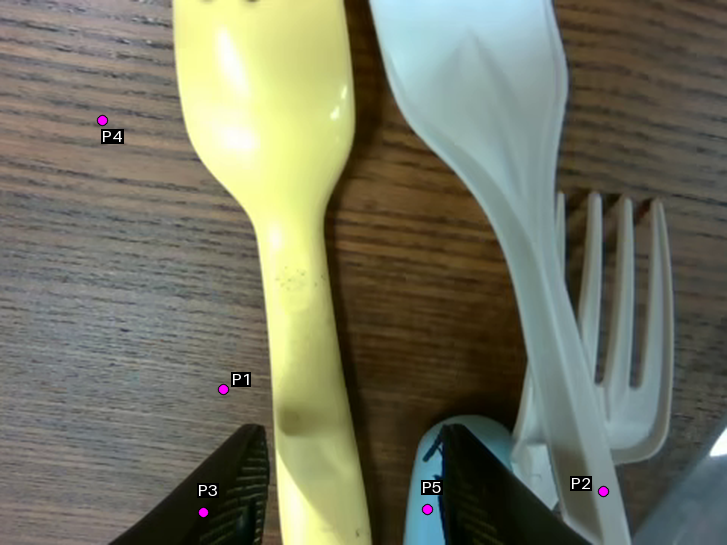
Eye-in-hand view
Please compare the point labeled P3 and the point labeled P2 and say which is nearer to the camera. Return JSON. {"value": "point labeled P3"}
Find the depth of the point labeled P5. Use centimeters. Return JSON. {"value_cm": 11.1}
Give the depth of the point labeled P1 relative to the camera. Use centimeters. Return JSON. {"value_cm": 10.8}
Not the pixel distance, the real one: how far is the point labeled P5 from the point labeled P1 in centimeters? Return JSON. {"value_cm": 5.4}
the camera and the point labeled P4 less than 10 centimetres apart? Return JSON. {"value": true}
